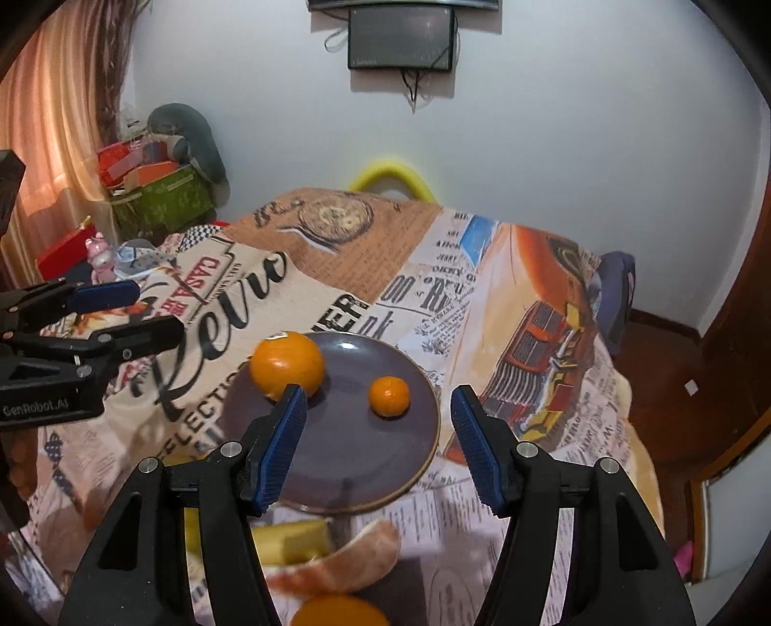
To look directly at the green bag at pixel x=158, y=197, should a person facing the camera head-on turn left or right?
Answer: right
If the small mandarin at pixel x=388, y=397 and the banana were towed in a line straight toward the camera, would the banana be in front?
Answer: yes
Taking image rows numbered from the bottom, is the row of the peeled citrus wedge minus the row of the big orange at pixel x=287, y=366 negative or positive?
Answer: negative
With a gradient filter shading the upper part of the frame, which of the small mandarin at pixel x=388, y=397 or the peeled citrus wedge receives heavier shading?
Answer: the small mandarin
